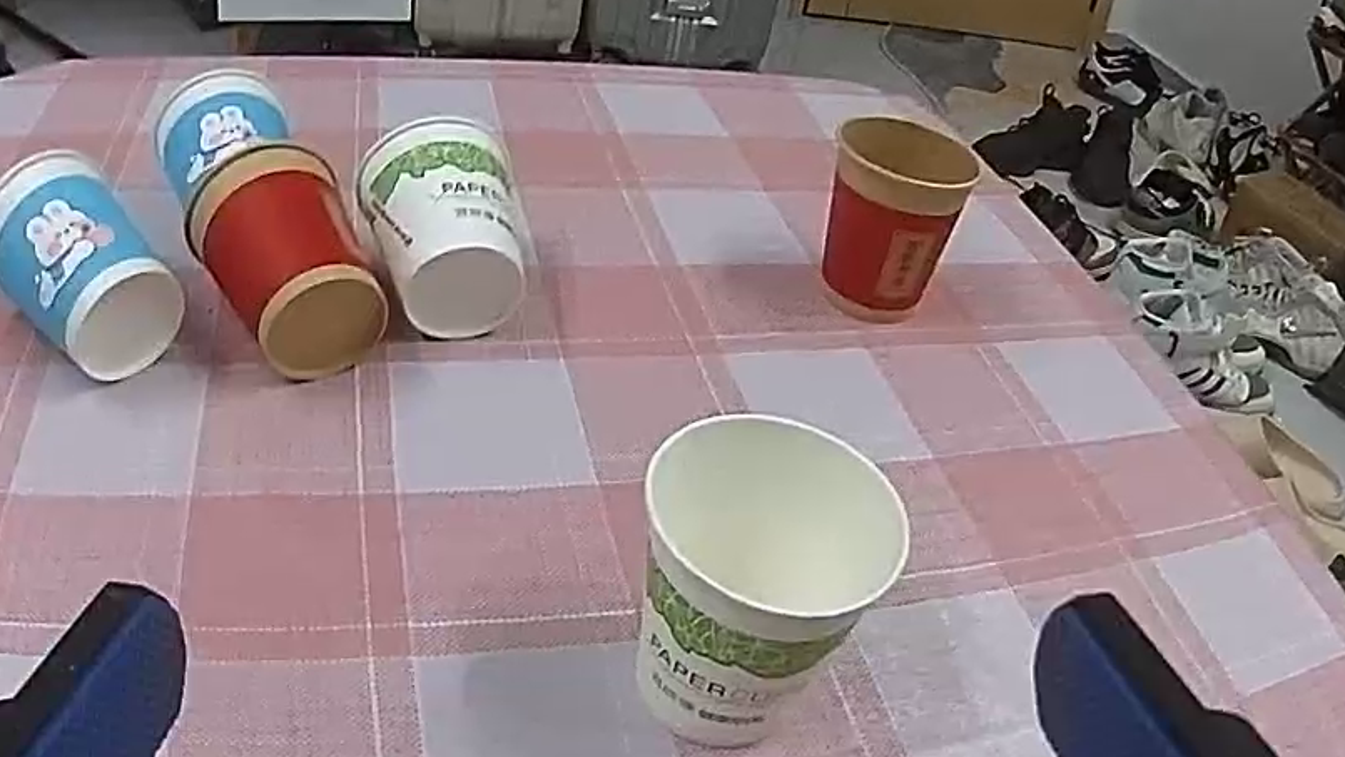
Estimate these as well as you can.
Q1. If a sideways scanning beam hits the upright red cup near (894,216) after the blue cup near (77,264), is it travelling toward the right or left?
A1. Right.

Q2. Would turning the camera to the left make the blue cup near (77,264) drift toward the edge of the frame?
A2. No.

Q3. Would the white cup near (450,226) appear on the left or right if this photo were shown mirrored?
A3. Right.

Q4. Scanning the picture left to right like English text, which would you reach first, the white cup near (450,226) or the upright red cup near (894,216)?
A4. The white cup.

